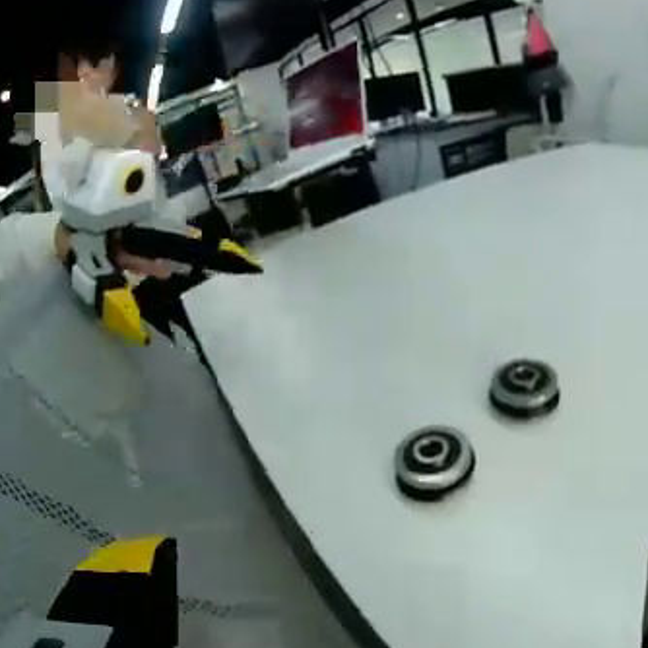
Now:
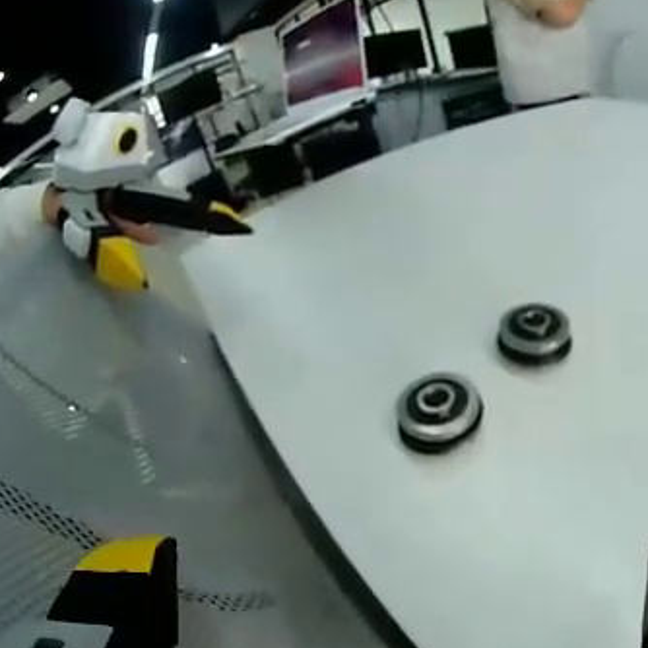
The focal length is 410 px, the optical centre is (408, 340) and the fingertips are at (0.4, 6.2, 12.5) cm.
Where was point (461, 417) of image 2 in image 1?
[454, 467]
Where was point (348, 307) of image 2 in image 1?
[346, 357]
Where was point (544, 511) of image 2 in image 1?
[534, 553]
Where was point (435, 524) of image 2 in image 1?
[432, 568]
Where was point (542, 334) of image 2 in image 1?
[531, 388]
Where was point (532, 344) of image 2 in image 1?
[522, 398]
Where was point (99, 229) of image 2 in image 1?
[105, 279]
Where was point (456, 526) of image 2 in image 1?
[452, 569]
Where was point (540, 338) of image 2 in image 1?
[529, 392]
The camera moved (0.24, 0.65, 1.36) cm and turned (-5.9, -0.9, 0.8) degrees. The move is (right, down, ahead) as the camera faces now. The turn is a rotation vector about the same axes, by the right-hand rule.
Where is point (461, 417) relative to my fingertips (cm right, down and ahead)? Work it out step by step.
Match in image 1: (454, 467)
Lens distortion: small
With the camera's turn undone = (454, 467) rotated by (5.9, 0.9, -0.8) degrees = (461, 422)
Shift in y = 422 - 417 = 5 px, too small to triangulate
Depth by eye ≈ 19.0 cm
Right of the camera = (x - centre x) · depth / focal length = (461 - 408) · 19.0 / 410 = 2.5 cm
Down from the camera = (y - centre y) · depth / focal length = (417 - 340) · 19.0 / 410 = 3.6 cm
Offset = (right, down, depth) - fingertips = (2.5, 3.6, 19.0) - (0.4, 6.2, 12.5) = (2.1, -2.6, 6.5) cm
Between the fingers? no
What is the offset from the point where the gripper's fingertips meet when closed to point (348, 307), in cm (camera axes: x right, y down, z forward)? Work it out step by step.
Match in image 1: (346, 357)
Lens distortion: small
With the camera's turn undone = (346, 357) rotated by (5.9, 0.9, -0.8) degrees = (352, 316)
Shift in y = 316 - 307 = 9 px, too small to triangulate
Depth by eye ≈ 32.1 cm
Right of the camera = (x - centre x) · depth / focal length = (348 - 408) · 32.1 / 410 = -4.7 cm
Down from the camera = (y - centre y) · depth / focal length = (307 - 340) · 32.1 / 410 = -2.6 cm
Offset = (right, down, depth) - fingertips = (-4.7, -2.6, 32.1) - (0.4, 6.2, 12.5) = (-5.1, -8.8, 19.6) cm
Between the fingers? no
